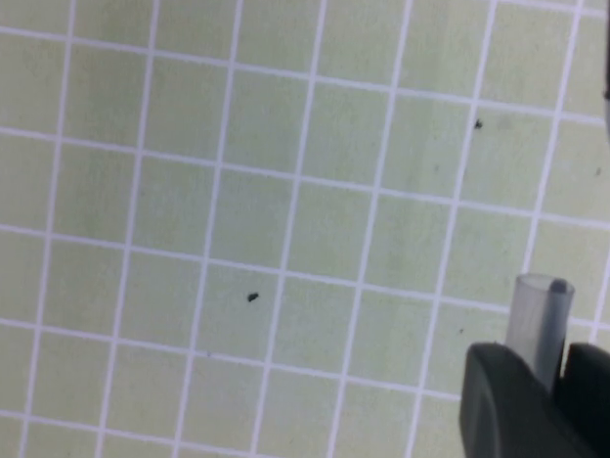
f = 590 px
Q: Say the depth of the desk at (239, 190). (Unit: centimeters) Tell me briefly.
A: The desk at (239, 190) sits about 29.7 centimeters away.
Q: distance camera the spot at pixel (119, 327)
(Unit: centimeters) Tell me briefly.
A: 30.4 centimeters.
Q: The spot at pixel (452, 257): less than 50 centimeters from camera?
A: Yes
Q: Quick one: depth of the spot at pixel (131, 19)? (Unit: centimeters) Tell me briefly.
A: The depth is 29.2 centimeters.
